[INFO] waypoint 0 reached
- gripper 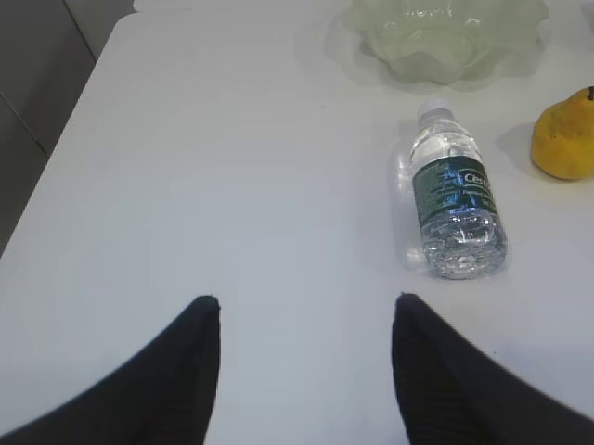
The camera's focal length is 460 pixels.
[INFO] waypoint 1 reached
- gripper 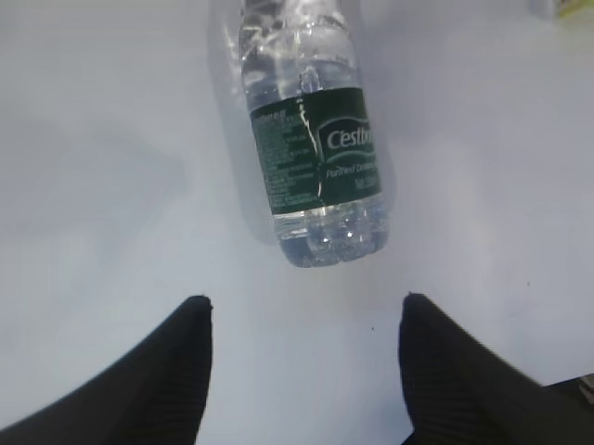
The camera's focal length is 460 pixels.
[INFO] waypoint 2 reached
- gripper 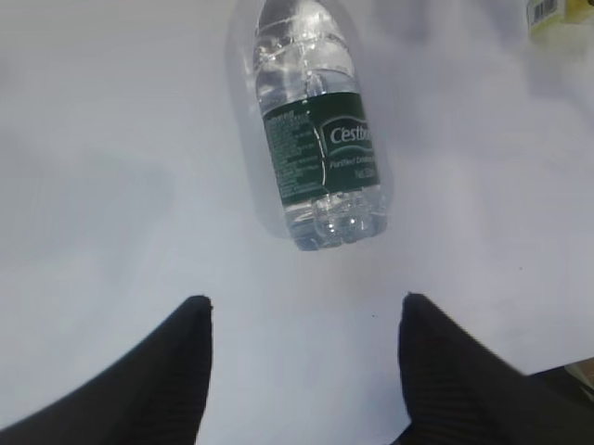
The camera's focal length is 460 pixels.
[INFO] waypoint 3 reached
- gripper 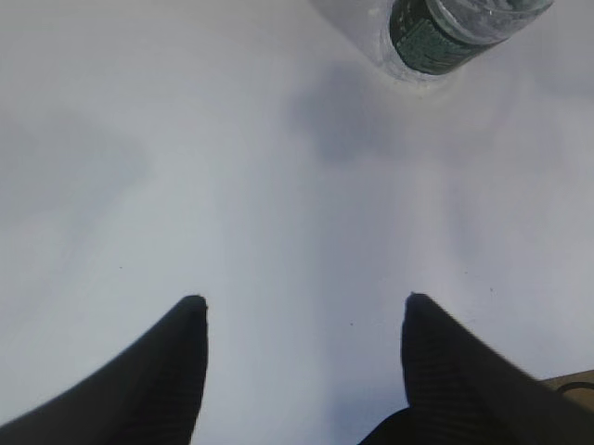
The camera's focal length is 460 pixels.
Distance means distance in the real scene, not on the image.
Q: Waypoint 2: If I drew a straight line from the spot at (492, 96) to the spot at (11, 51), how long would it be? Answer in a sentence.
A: I get 0.311 meters.
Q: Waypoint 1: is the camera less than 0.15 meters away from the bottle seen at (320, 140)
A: no
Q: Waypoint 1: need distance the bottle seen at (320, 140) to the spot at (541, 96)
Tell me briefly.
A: roughly 0.154 meters
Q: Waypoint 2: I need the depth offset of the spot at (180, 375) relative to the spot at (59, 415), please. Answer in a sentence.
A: The spot at (180, 375) is 0.024 meters farther back.
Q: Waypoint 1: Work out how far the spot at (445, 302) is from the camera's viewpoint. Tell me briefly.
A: 0.281 meters from the camera.
